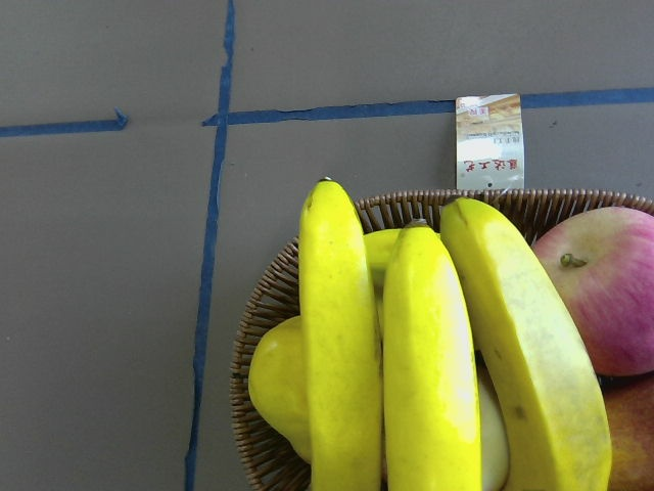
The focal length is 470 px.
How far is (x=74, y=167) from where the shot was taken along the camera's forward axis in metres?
0.404

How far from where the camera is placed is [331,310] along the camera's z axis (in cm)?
22.2

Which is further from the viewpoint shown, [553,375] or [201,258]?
[201,258]

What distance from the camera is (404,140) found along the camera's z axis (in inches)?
13.37

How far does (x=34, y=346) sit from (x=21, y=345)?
1.3cm

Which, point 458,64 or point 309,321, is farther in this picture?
point 458,64

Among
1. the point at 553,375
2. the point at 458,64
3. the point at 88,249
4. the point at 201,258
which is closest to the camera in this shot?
the point at 553,375

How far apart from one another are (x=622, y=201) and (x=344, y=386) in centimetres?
18.3

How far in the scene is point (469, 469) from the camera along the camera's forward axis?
0.623 ft

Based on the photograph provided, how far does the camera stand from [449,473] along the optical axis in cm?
18.8

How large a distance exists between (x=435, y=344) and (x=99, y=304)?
0.289m

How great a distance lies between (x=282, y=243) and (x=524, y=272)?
0.594ft

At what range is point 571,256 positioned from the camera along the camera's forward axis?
23.7cm

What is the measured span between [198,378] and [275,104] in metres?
0.216

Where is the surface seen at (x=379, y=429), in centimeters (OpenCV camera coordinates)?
(2.3, 8.3, 21.2)

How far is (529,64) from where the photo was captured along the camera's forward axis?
1.073ft

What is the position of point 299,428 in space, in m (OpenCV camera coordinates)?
(-0.015, 0.096, 0.247)

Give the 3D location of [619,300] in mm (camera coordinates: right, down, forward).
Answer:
(131, 25, 212)

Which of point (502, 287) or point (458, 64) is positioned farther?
point (458, 64)

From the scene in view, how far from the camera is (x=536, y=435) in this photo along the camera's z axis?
20.4cm

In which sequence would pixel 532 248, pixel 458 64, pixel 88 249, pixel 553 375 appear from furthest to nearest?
pixel 88 249
pixel 458 64
pixel 532 248
pixel 553 375

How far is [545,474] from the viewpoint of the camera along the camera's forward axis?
0.205m

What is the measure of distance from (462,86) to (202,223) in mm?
218
